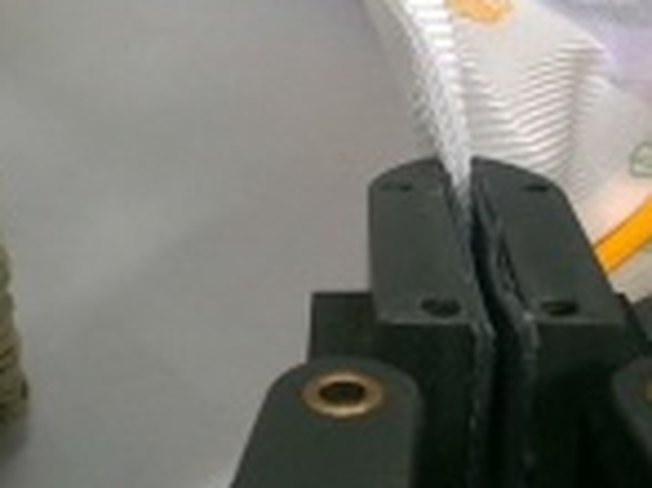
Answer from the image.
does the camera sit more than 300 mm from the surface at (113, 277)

nope

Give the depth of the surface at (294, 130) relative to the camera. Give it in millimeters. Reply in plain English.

In this image, the depth of the surface at (294, 130) is roughly 204 mm.

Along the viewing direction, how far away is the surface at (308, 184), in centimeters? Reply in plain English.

The surface at (308, 184) lies at roughly 19.6 cm from the camera.

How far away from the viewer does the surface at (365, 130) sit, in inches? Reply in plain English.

From the lens, the surface at (365, 130) is about 8.2 in away.

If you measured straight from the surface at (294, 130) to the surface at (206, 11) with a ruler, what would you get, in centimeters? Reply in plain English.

The distance of the surface at (294, 130) from the surface at (206, 11) is about 4.2 cm.

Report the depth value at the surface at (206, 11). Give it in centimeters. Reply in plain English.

Looking through the camera, the surface at (206, 11) is about 22.3 cm away.

